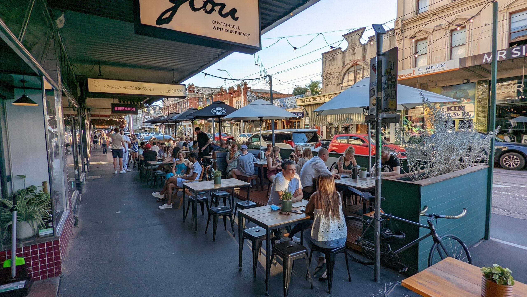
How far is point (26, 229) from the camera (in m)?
3.10
